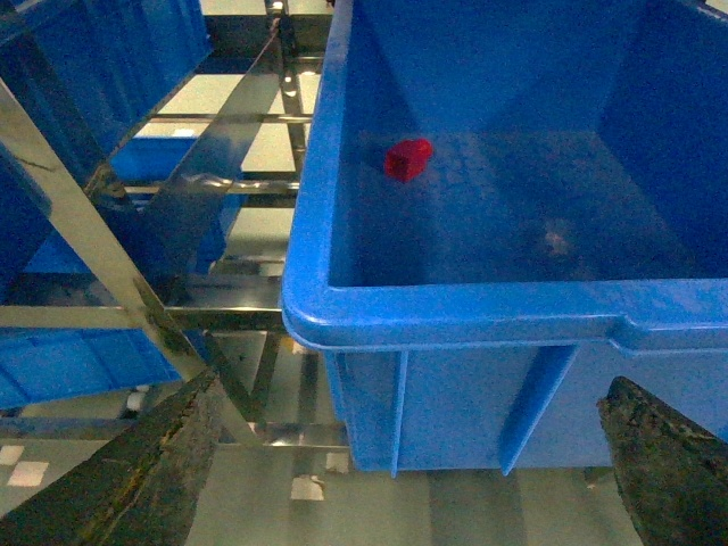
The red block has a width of 49 millimetres.
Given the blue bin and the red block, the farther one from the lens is the red block.
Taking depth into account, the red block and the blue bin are 390 millimetres apart.
